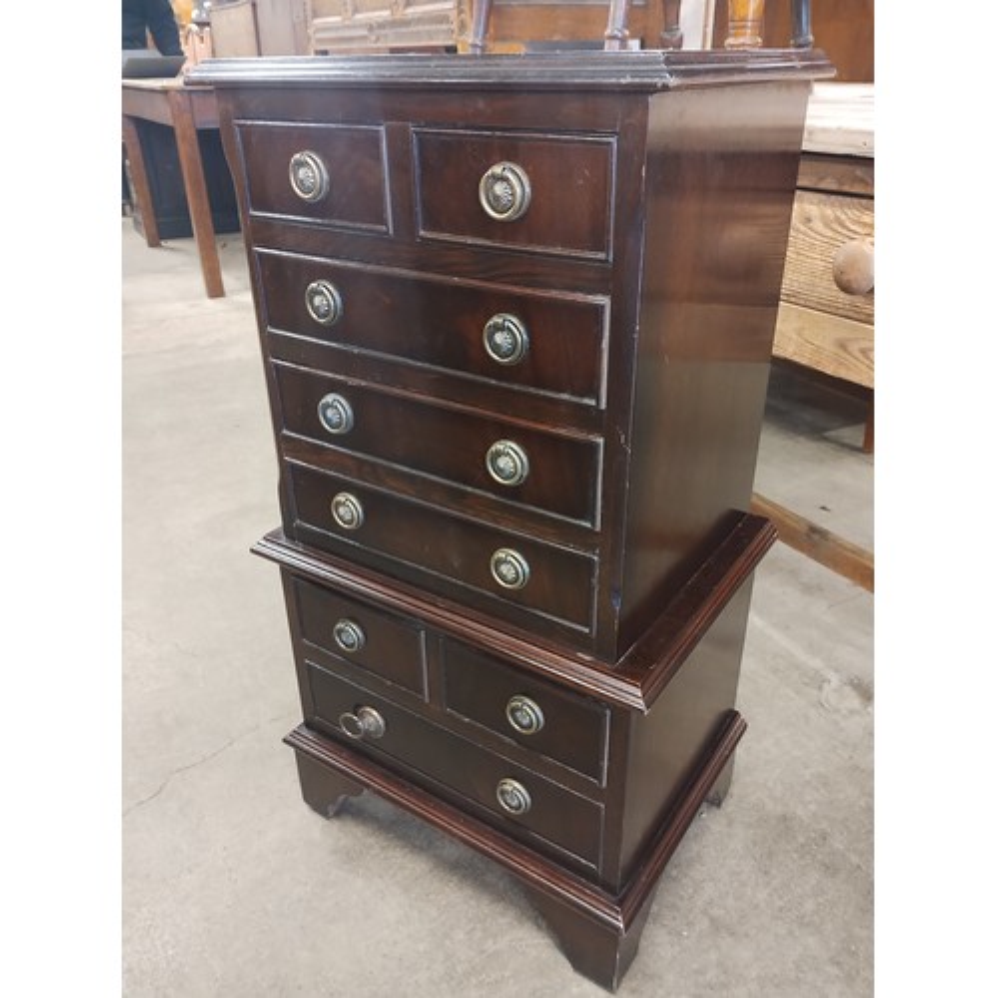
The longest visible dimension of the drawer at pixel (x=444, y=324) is 34 cm.
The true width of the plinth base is 43 cm.
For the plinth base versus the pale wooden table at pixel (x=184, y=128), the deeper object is the pale wooden table.
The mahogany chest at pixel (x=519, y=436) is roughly 49 cm across.
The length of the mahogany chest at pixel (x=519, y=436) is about 94 cm.
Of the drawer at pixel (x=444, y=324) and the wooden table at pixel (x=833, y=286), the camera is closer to the drawer.
